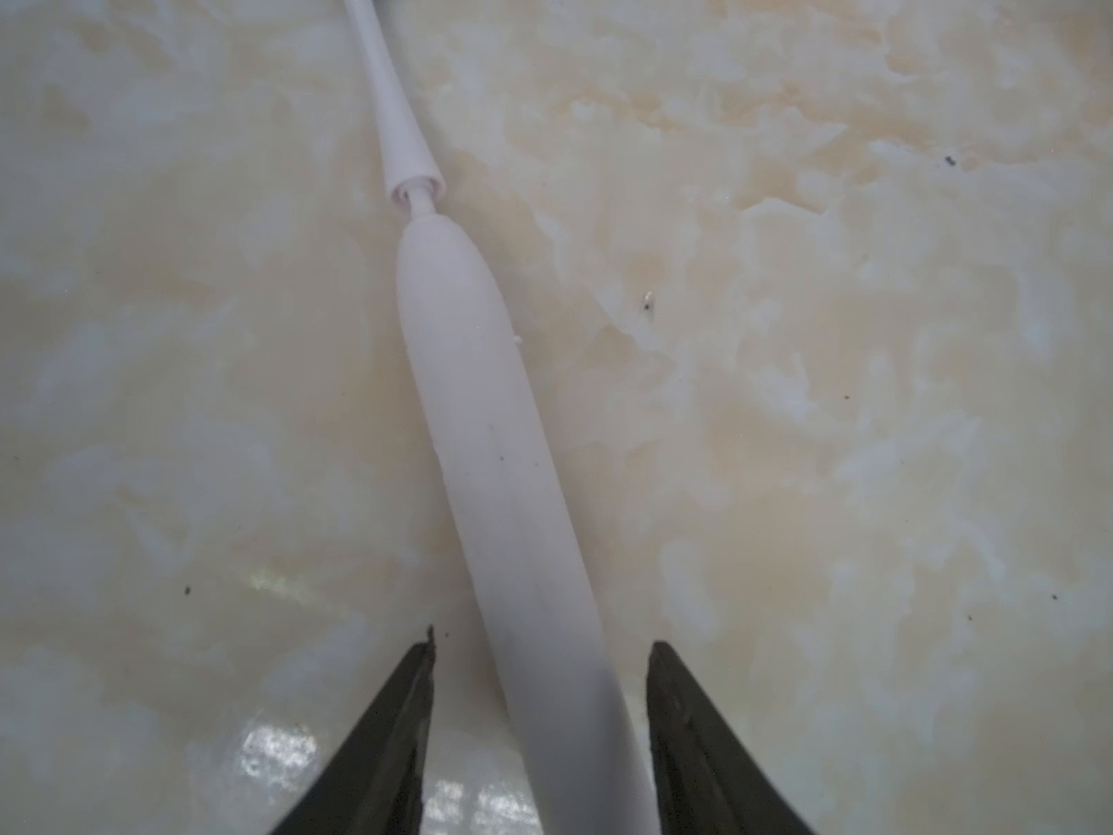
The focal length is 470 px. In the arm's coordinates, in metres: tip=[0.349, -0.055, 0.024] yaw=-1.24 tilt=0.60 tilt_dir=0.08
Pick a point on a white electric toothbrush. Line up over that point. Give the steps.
White electric toothbrush: at (593, 792)
Going straight down, the gripper lands at: (543, 671)
Offset right in the image: about 0.007 m
Offset up in the image: about -0.016 m
Image right, in the arm's axes = (cos(yaw), sin(yaw)) = (cos(-1.24), sin(-1.24)) = (0.325, -0.946)
Image up, in the arm's axes = (-sin(yaw), cos(yaw)) = (0.946, 0.325)
Move = offset right * image right + offset up * image up = 0.007 * (0.325, -0.946) + (-0.016) * (0.946, 0.325) = (-0.013, -0.012) m
Goal = tip + move = (0.349, -0.055) + (-0.013, -0.012) = (0.336, -0.067) m
Distance to move = sqrt((-0.013)^2 + (-0.012)^2) = 0.018 m
Lined up already (within 0.02 m)? 0.018 < 0.02, so yes
